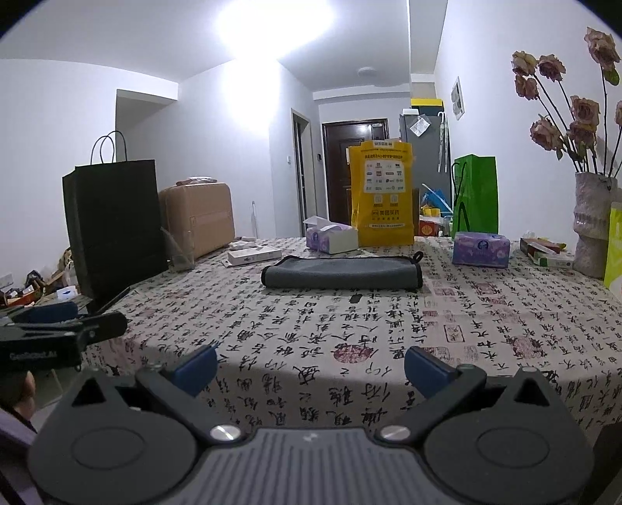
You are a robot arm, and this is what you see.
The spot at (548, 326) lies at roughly 29.0 centimetres from the camera.
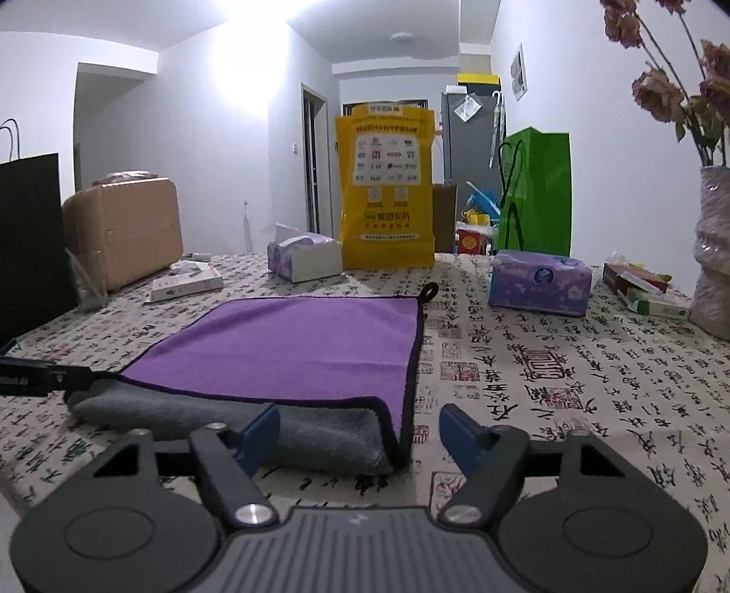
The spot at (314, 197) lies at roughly 400.4 centimetres from the camera.
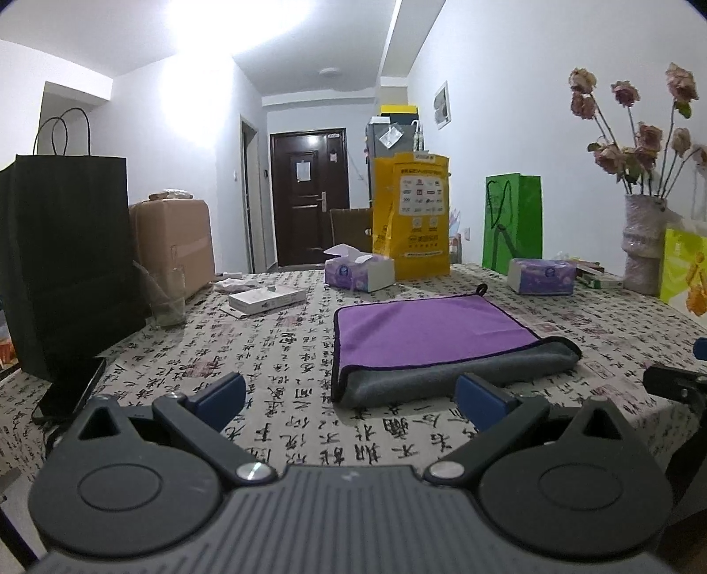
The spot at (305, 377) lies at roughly 36.0 centimetres from the camera.
